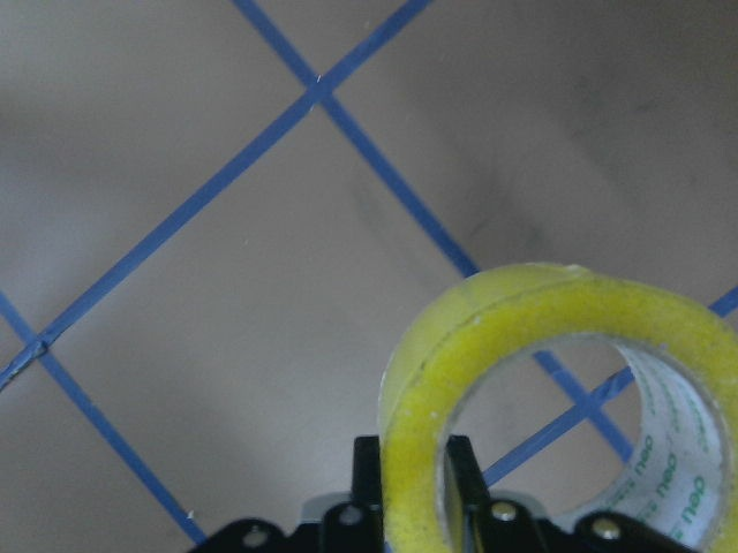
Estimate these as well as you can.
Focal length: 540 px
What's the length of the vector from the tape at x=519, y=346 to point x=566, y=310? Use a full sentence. The real-world distance between the tape at x=519, y=346 and point x=566, y=310 is approximately 0.6 inches.
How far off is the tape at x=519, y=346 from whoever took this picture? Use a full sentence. Along the camera's viewing axis, the tape at x=519, y=346 is 5.4 inches out.
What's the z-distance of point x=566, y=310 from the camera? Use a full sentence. Looking through the camera, point x=566, y=310 is about 5.4 inches away.
